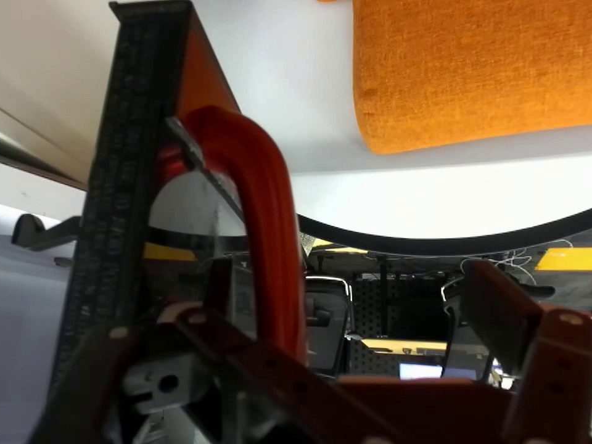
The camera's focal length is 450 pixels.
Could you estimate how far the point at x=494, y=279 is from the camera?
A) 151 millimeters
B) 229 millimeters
A)
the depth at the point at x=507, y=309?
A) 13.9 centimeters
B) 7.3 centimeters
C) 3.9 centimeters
A)
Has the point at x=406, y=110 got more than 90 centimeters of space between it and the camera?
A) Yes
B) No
B)
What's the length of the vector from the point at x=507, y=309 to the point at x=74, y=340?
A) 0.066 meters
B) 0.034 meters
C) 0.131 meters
C)
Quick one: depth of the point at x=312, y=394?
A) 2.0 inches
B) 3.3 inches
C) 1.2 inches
B)
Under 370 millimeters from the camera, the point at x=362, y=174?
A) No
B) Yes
A)
